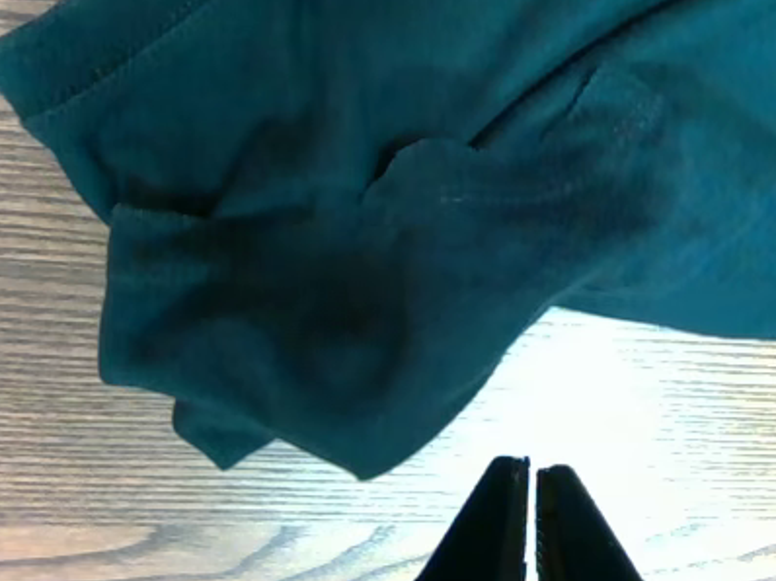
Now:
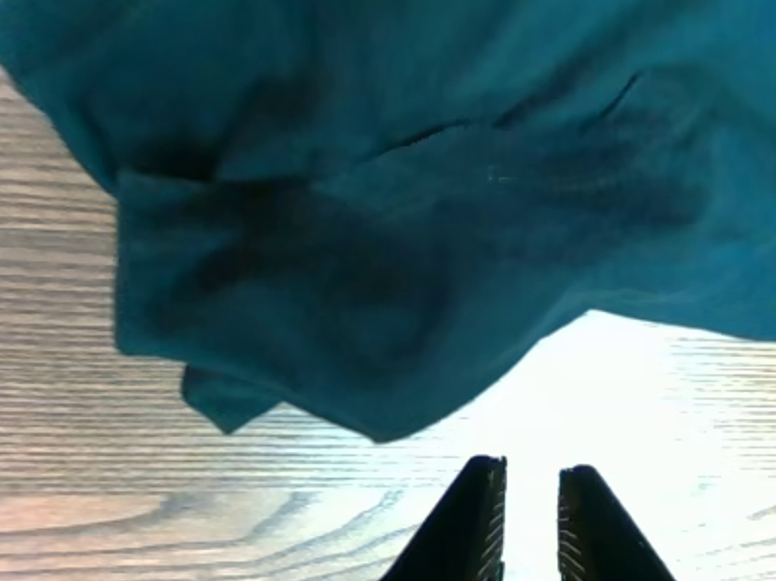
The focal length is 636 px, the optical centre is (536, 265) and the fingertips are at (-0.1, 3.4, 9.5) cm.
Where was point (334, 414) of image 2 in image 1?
[312, 450]
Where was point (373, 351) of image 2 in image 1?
[340, 386]
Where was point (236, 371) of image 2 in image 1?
[211, 405]
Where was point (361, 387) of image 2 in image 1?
[329, 424]
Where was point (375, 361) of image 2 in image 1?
[341, 397]
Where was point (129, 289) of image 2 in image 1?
[114, 321]
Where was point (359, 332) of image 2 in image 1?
[328, 368]
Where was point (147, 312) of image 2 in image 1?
[130, 345]
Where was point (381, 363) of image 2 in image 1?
[346, 399]
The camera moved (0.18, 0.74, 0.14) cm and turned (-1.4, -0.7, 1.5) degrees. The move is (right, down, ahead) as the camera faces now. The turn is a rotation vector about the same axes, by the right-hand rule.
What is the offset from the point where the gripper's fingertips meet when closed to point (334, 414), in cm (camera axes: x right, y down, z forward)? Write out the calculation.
Match in image 1: (312, 450)
Lens distortion: small
Corrected for the turn = (312, 450) rotated by (1.4, 0.7, -1.5) degrees = (327, 438)
Parallax in y = 438 - 414 = 24 px
Pixels from centre = 438 - 265 = 173 px
Depth = (focal length * move down - pixels from centre * move ahead) / parallax = (636 * 0.74 - 173 * 0.14) / 24 = (470.64 - 24.22) / 24 = 446.42 / 24 = 18.6 cm
Right of the camera = (x - centre x) * depth / focal length = (334 - 536) * 18.6 / 636 = -5.9 cm
Down from the camera = (y - centre y) * depth / focal length = (414 - 265) * 18.6 / 636 = 4.4 cm
From the fingertips = (right, down, depth) - fingertips = (-5.9, 4.4, 18.6) - (-0.1, 3.4, 9.5) = (-5.8, 1.0, 9.1) cm
Between the fingers? no
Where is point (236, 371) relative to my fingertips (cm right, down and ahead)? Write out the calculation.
Match in image 1: (211, 405)
Lens distortion: small
Corrected for the turn = (211, 405) rotated by (1.4, 0.7, -1.5) degrees = (226, 396)
Parallax in y = 396 - 371 = 25 px
Pixels from centre = 396 - 265 = 131 px
Depth = (focal length * move down - pixels from centre * move ahead) / parallax = (636 * 0.74 - 131 * 0.14) / 25 = (470.64 - 18.34) / 25 = 452.3 / 25 = 18.1 cm
Right of the camera = (x - centre x) * depth / focal length = (236 - 536) * 18.1 / 636 = -8.5 cm
Down from the camera = (y - centre y) * depth / focal length = (371 - 265) * 18.1 / 636 = 3.0 cm
From the fingertips = (right, down, depth) - fingertips = (-8.5, 3.0, 18.1) - (-0.1, 3.4, 9.5) = (-8.4, -0.4, 8.6) cm
Between the fingers? no
